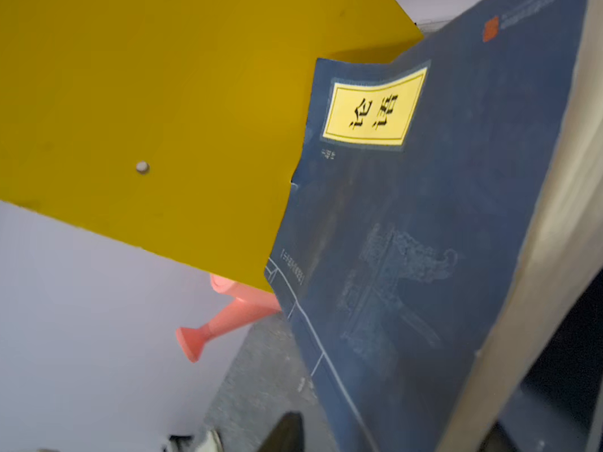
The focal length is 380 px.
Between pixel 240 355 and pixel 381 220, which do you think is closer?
pixel 381 220

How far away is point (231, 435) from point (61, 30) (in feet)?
1.649

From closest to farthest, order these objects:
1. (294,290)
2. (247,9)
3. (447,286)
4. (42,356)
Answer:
(447,286), (294,290), (247,9), (42,356)

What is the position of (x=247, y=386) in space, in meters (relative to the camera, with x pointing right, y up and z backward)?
(-0.067, -0.210, -0.568)

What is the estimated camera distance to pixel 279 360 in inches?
20.84

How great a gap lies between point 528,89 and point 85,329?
0.628m

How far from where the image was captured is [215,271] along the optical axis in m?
0.243

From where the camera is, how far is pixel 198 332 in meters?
0.492

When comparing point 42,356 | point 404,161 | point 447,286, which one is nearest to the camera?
point 447,286

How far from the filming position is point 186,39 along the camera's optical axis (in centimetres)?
20.5

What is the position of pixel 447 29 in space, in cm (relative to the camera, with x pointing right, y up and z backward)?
(5.3, 6.7, -12.8)

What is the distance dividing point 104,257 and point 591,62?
591 millimetres

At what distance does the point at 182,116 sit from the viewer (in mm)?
213

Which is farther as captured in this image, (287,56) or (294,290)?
(287,56)

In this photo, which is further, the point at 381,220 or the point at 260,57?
the point at 260,57

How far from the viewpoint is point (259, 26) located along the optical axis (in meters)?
0.216

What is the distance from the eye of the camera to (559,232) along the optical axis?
0.220 ft

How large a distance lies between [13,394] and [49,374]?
0.130 ft

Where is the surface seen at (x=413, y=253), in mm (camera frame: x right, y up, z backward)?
(33, -8, -107)

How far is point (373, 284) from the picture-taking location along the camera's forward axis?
12.3cm

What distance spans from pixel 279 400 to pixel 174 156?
0.371 meters

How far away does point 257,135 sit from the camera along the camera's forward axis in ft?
0.760

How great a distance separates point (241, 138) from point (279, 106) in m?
0.029
